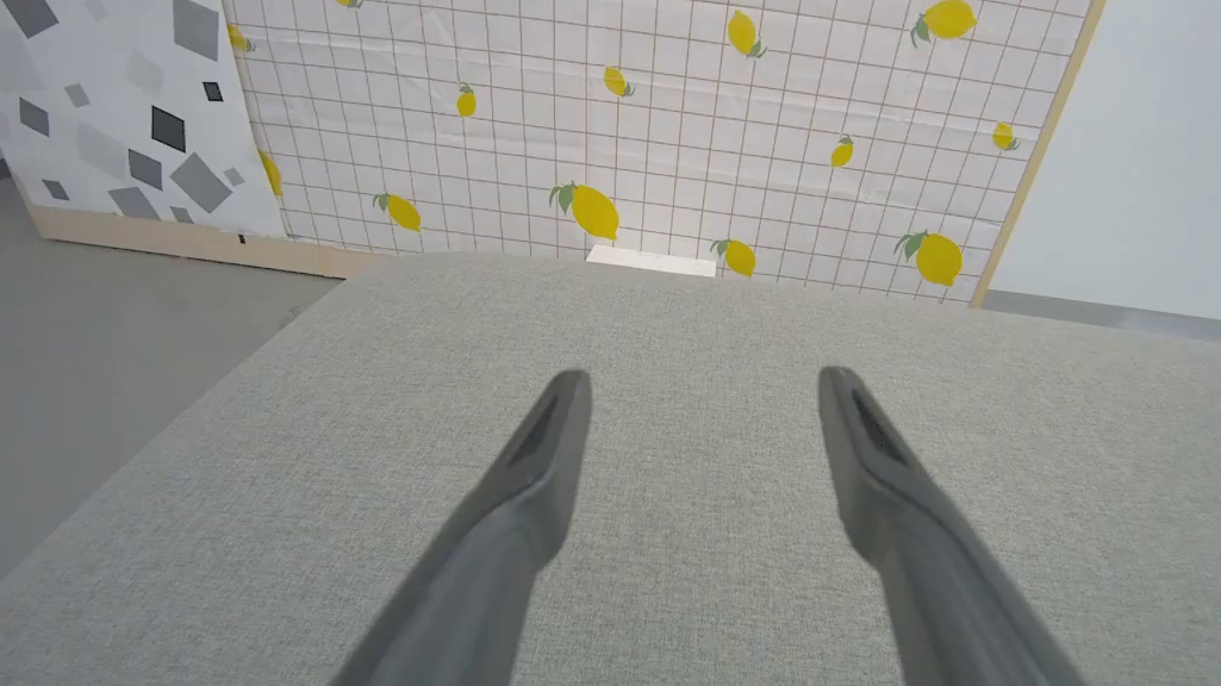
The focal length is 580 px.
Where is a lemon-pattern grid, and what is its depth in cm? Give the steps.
Position in the image: (754, 106)
Endpoints: (240, 68), (1036, 137)
Size in pixels = √((1036 - 240)² + (137 - 68)²) = 799 px
Real size ≈ 126.2 cm
Depth = focal length × real size / size in pixels = 580 × 126.2 / 799 = 91.6 cm
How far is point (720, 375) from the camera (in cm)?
36.7
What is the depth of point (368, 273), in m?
0.48
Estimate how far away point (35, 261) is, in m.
1.11
